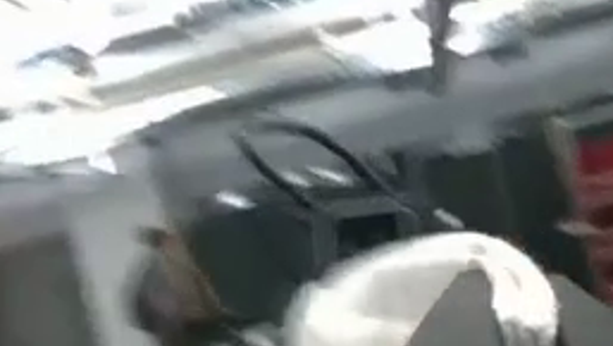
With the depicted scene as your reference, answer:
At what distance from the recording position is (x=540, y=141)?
16.548ft

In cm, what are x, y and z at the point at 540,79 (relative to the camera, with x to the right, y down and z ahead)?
(163.6, -65.2, 520.3)

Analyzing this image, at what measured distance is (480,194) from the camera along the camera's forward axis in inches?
202.94

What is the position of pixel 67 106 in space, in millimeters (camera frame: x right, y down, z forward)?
(-1462, -421, 5210)

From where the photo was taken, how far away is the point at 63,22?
4.87m

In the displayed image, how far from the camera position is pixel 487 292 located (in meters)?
0.09

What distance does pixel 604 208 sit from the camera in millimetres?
4794

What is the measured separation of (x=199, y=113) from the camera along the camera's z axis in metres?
5.42

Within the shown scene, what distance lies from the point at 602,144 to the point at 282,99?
2189 millimetres

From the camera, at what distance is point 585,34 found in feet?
16.86

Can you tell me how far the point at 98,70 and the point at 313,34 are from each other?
137.2 centimetres

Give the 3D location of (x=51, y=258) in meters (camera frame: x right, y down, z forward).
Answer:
(-1.656, 0.573, 5.531)

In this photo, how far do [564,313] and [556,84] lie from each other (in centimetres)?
542.1

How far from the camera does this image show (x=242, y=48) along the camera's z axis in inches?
208.38

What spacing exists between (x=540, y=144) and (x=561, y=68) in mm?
595

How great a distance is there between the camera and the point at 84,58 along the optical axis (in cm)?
516.3
